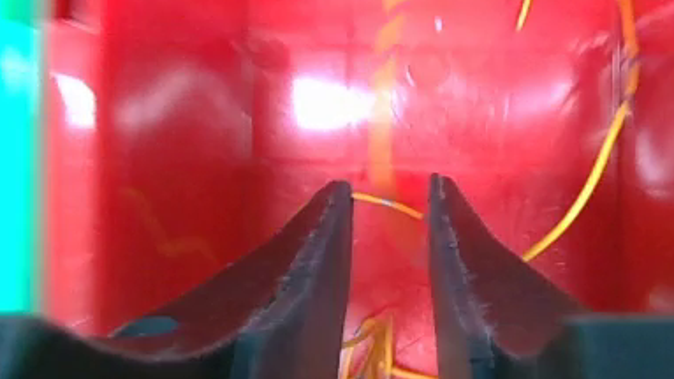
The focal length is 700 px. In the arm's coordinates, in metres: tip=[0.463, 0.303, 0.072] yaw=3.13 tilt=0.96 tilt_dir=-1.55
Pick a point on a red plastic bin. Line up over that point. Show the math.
Red plastic bin: pixel (212, 60)
Spot straight below the gripper: (400, 189)
Gap right in the image ≈ -0.040 m
Gap up in the image ≈ 0.031 m
Image right, in the arm's axes = (cos(yaw), sin(yaw)) = (cos(3.13), sin(3.13)) = (-1.000, 0.012)
Image up, in the arm's axes = (-sin(yaw), cos(yaw)) = (-0.012, -1.000)
Move = gap right × image right + gap up × image up = -0.040 × (-1.000, 0.012) + 0.031 × (-0.012, -1.000) = (0.040, -0.031) m
Goal = tip + move = (0.463, 0.303) + (0.040, -0.031) = (0.503, 0.272) m
Distance to move = √(0.040² + (-0.031)²) = 0.051 m
Lined up already (within 0.02 m)? 0.051 ≥ 0.02, so no
